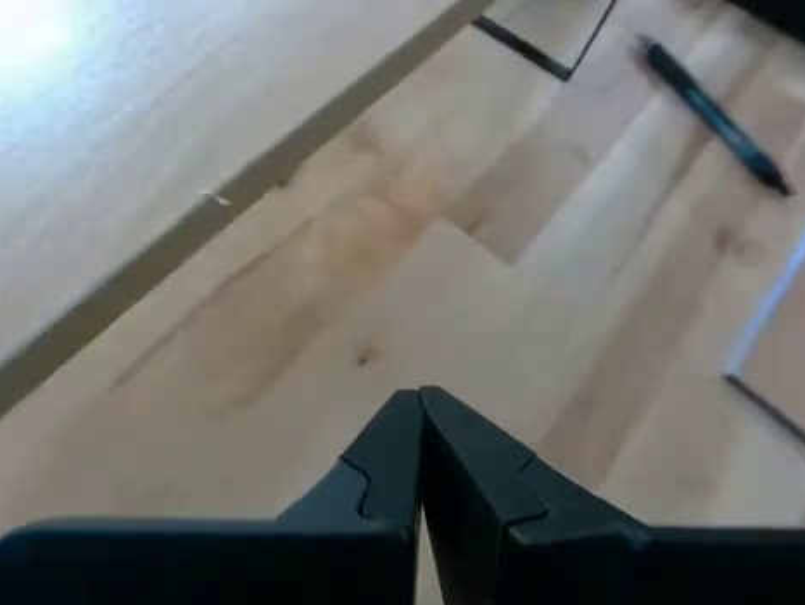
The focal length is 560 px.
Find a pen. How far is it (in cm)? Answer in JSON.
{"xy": [662, 63], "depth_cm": 35.9}
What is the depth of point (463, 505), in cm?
7.2
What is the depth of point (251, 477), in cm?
21.5
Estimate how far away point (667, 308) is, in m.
0.28
